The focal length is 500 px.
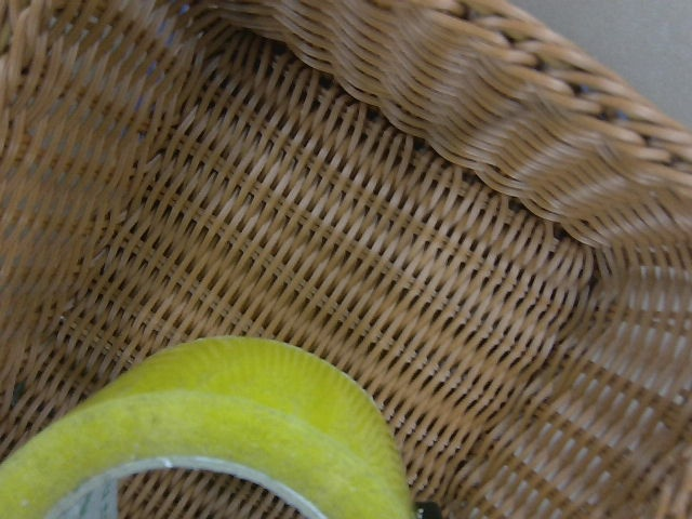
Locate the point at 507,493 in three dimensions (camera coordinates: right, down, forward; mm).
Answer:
(61, 88, 191)

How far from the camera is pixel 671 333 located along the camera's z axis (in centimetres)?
16.8

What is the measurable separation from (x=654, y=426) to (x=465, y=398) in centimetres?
6.7

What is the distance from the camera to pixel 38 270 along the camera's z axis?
7.22 inches

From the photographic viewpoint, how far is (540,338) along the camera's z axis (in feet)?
0.66

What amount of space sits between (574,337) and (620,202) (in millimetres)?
64

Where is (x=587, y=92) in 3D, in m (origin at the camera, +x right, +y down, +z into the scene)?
(0.063, -0.044, 0.130)

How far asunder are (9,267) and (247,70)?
10.8cm

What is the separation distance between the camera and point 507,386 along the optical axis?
8.06 inches

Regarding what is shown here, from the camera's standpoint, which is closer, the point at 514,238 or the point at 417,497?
the point at 514,238

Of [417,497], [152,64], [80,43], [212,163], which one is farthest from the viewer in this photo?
[417,497]

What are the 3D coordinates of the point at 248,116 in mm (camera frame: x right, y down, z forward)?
(-36, -54, 186)

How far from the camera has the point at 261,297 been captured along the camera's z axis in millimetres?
200

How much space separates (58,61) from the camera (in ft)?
0.47

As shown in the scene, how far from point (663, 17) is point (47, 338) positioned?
0.27 m

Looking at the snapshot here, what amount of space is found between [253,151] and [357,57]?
5.4 centimetres

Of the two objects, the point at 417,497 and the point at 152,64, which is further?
the point at 417,497

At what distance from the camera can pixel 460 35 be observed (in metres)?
0.13

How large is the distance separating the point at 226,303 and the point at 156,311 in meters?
0.03

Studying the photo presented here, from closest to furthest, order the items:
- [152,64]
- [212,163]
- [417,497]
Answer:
[152,64] < [212,163] < [417,497]

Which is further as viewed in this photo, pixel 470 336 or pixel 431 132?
pixel 470 336

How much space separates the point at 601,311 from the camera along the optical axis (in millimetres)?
192

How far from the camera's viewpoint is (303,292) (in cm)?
19.9
